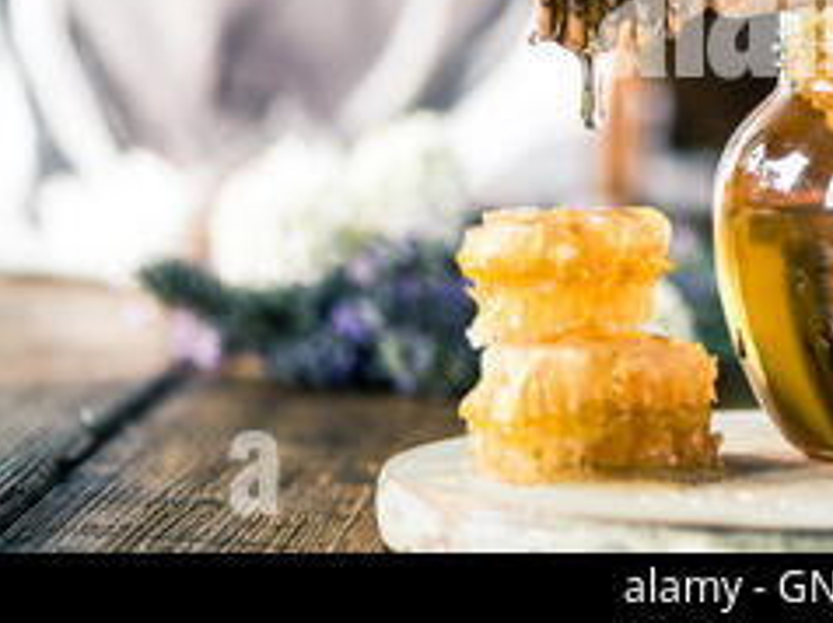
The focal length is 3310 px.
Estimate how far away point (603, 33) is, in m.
0.735
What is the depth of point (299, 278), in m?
1.064
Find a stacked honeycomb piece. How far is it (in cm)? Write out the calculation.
Location: (579, 351)
Edge pixels: (530, 211), (624, 470)
Span in the image = √((624 - 530)² + (470 - 211)²) = 276 px
Real span ≈ 6.2 cm
Distance = focal length × real span / span in the image = 3310 × 6.2 / 276 = 74.4 cm
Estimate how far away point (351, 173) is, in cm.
109.3
